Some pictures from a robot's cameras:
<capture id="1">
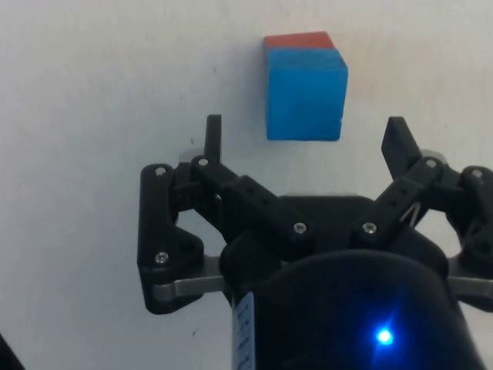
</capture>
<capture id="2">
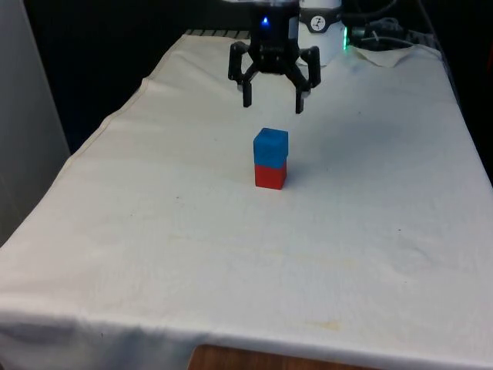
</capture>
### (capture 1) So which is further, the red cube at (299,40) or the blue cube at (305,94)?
The more distant is the red cube.

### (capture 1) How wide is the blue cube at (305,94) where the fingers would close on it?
0.049 metres

